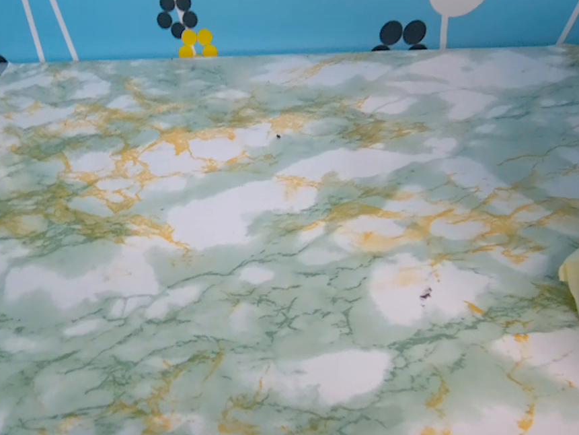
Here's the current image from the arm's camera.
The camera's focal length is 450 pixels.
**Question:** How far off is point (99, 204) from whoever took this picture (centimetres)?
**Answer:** approximately 27.2 cm

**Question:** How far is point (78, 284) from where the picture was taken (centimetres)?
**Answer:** approximately 22.7 cm

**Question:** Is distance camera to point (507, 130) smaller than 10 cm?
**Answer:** no

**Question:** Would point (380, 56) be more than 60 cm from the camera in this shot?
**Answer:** no

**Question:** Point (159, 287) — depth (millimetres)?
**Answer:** approximately 229 mm

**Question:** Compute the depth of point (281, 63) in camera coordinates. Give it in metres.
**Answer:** approximately 0.410 m

